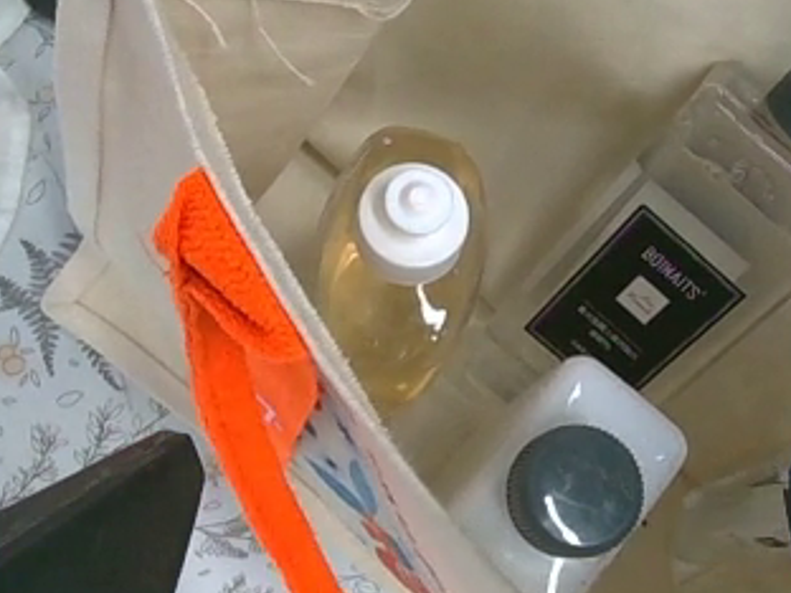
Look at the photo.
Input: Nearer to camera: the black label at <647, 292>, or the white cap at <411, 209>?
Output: The white cap.
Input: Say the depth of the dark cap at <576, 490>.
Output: 25.6cm.
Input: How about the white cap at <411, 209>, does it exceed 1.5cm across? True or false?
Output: True.
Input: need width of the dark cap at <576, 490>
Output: 3.5cm.
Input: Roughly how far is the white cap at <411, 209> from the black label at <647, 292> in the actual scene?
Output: 13.4cm.
